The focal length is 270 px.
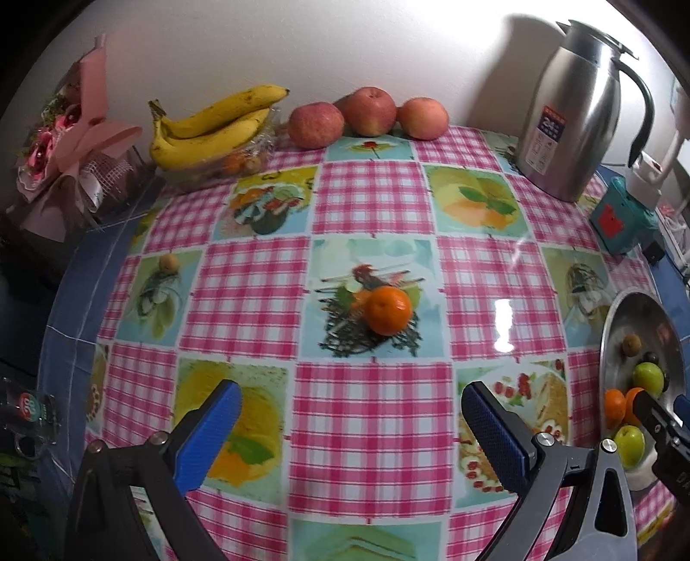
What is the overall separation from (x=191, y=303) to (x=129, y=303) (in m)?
0.114

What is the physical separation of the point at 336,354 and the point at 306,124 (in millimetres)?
290

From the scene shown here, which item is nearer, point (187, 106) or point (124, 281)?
point (124, 281)

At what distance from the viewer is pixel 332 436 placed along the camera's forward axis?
178 mm

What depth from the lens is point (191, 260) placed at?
26.0 cm

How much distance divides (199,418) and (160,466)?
0.085 feet

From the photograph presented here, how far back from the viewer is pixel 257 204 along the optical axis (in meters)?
0.282

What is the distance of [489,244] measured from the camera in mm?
236

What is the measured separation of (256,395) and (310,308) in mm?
86

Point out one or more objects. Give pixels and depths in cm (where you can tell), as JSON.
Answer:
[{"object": "pink bouquet", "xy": [73, 143]}, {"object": "loose orange", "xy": [388, 310], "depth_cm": 18.6}, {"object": "steel jug", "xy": [573, 116]}]

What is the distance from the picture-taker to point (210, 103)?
11.88 inches

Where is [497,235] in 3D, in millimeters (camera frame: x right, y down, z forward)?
(154, -71, 240)

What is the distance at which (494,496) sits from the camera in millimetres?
143

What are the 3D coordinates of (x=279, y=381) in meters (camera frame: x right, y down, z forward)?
(-0.055, 0.062, 0.199)

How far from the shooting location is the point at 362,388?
19.3 centimetres

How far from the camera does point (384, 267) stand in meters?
0.235

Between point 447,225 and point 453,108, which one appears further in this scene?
point 453,108

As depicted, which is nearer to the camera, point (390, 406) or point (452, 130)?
point (390, 406)
